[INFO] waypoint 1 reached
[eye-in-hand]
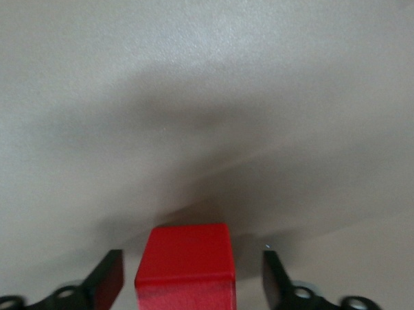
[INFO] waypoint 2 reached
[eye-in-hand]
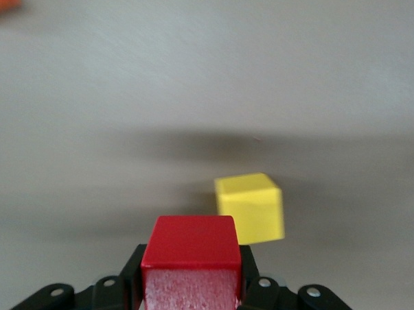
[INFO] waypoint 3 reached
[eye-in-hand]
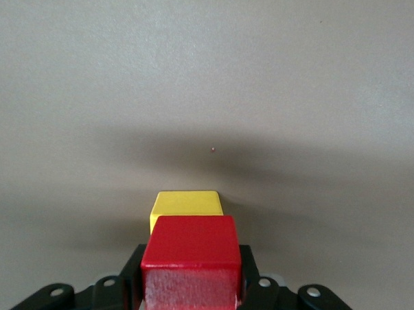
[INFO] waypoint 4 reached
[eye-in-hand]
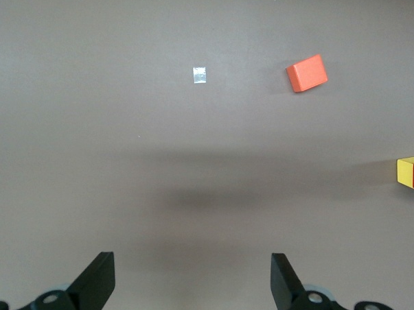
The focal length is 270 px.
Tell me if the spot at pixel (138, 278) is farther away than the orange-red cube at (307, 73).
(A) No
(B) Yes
(B)
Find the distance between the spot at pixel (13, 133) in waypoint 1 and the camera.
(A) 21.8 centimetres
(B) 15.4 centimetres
(B)
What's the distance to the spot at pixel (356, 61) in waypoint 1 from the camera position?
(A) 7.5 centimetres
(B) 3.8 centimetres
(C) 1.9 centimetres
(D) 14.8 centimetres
(D)
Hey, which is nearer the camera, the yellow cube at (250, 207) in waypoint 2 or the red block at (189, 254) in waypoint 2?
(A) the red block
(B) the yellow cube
(A)
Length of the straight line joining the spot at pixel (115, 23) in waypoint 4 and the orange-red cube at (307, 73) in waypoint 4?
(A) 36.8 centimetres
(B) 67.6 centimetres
(A)
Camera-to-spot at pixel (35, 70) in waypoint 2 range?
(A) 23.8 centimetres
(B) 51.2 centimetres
(A)
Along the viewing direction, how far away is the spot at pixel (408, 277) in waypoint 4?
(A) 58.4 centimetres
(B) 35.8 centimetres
(A)
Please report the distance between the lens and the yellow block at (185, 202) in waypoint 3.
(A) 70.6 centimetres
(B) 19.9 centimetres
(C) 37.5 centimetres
(B)
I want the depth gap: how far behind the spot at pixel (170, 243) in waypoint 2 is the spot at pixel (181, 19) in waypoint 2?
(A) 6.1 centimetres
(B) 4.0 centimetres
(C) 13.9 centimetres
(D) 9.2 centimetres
(D)
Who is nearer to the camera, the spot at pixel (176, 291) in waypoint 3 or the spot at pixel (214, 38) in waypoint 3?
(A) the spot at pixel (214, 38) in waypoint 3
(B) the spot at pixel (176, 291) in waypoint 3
(B)
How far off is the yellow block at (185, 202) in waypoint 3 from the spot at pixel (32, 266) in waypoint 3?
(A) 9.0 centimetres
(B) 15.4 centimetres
(B)
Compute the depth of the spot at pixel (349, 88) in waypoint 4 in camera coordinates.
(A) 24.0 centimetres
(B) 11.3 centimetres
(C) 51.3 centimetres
(C)
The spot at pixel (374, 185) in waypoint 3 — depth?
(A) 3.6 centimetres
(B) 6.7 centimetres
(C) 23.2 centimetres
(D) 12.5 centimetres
(C)
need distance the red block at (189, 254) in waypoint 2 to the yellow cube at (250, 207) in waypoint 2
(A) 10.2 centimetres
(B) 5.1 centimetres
(A)
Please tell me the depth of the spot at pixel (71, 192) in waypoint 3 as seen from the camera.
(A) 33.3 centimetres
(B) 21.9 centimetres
(B)
